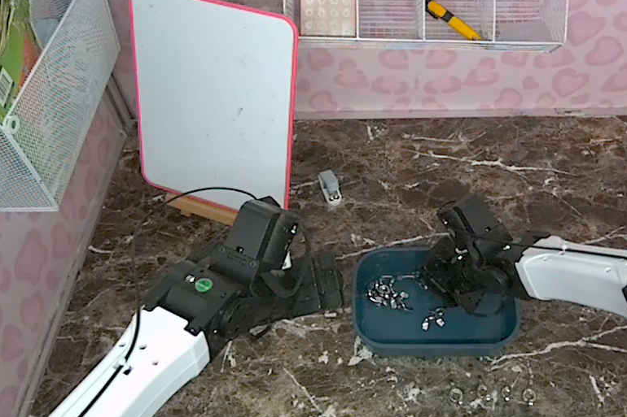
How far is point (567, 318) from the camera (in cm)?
94.9
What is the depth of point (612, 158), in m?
1.163
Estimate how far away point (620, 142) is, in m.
1.190
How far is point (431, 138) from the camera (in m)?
1.200
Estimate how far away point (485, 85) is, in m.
1.220
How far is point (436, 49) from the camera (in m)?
1.156
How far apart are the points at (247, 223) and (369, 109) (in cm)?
69.3
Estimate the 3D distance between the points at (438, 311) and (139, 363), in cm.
54.0
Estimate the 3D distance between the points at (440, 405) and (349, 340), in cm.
16.5
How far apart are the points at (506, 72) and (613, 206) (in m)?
0.327
